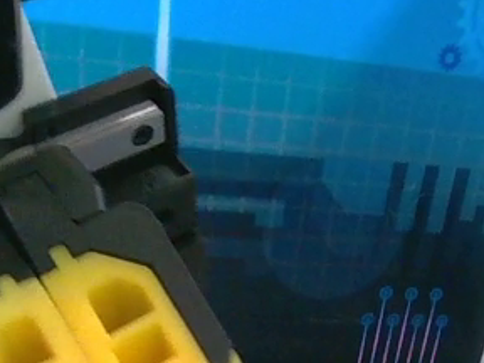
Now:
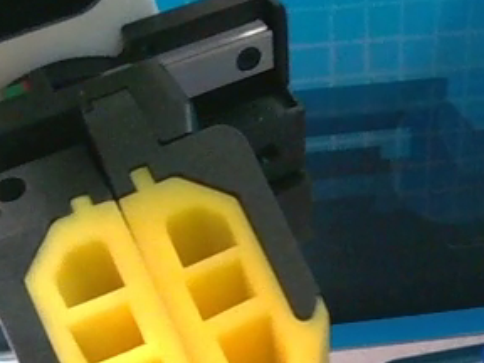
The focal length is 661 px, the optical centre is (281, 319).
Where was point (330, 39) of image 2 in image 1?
[218, 105]
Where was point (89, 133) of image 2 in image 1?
moved
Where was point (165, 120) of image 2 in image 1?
moved
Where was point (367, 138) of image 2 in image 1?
[243, 204]
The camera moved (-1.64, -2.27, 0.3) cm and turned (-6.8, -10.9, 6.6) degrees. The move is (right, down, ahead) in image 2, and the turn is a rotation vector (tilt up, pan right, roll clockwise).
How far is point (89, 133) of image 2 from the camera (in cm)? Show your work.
Match in image 1: it moved, so can't triangulate
Estimated depth ≈ 12.0 cm
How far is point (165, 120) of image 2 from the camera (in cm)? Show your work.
Match in image 1: it moved, so can't triangulate
Estimated depth ≈ 12.1 cm
